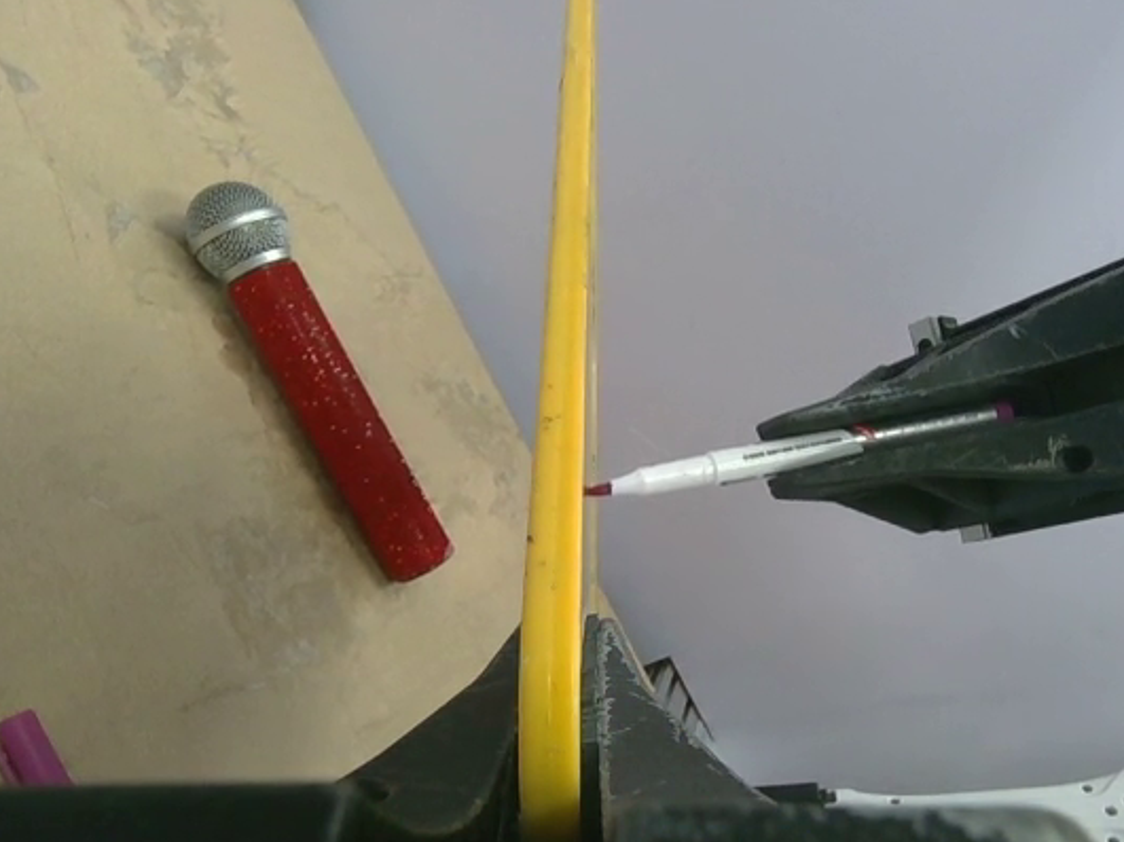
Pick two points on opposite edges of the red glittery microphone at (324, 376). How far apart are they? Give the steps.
Physical size ≈ 22.6 cm
Edges: (211, 187), (437, 565)
Size in the image = √((437 - 211)² + (565 - 187)²) = 440 px
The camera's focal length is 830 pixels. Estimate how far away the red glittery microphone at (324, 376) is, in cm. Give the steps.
Depth = focal length · physical size / size in the image = 830 · 22.6 / 440 = 42.6 cm
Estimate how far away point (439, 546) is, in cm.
46.7
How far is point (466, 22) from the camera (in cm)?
68.4
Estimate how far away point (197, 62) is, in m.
0.51
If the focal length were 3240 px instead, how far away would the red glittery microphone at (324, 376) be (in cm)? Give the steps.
Depth = focal length · physical size / size in the image = 3240 · 22.6 / 440 = 166.4 cm
